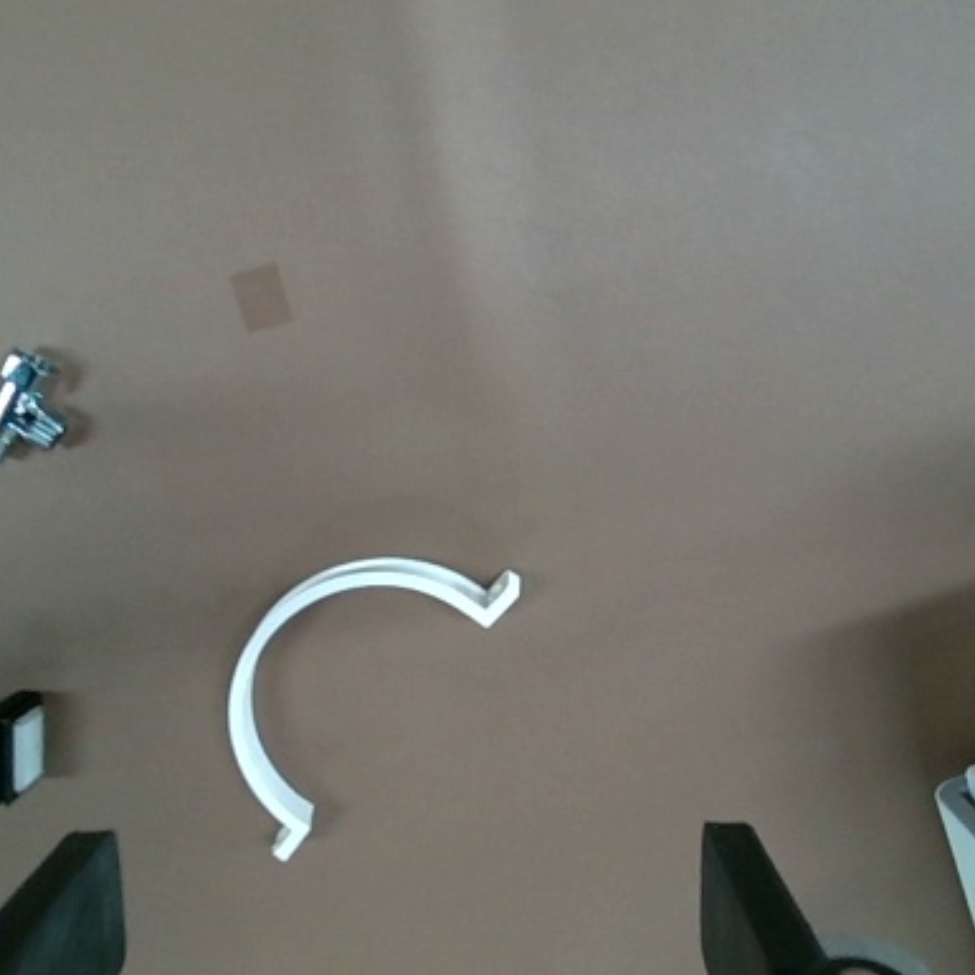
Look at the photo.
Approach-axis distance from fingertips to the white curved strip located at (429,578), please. 0.340 meters.
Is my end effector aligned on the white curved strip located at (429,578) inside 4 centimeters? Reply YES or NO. YES.
